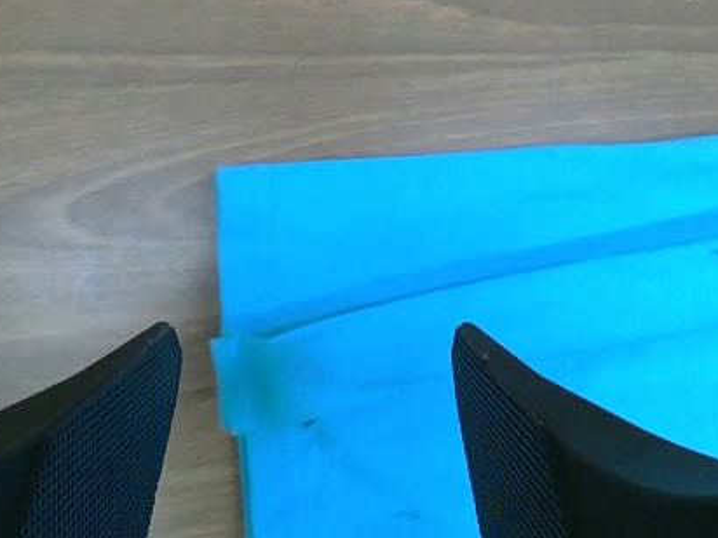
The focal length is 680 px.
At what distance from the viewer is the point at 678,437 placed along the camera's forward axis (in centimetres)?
26.7

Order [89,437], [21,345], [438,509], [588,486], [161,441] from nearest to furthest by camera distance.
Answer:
[588,486], [89,437], [161,441], [21,345], [438,509]

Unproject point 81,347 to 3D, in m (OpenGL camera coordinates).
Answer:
(-0.094, -0.027, -0.229)

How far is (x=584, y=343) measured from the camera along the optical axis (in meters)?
0.261

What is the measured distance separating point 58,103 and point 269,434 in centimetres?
13.5

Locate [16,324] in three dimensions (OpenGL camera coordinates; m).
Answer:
(-0.115, -0.019, -0.226)

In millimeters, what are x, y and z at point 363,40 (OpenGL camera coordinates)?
(2, 84, -250)

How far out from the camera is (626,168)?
267mm

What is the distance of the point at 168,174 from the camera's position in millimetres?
236

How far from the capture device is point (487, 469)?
115 mm

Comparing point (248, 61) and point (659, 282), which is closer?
point (248, 61)

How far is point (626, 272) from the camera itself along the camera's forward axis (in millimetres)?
266

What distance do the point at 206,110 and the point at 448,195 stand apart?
0.093 m

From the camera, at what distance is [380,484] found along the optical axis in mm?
244

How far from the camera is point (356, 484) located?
242 mm

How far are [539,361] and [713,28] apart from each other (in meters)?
0.155

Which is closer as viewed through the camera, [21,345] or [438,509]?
[21,345]

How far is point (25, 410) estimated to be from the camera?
0.095 m

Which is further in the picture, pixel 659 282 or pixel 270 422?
pixel 659 282

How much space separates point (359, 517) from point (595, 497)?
0.189m

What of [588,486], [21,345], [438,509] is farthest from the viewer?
[438,509]

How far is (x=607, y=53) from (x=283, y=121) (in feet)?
0.432
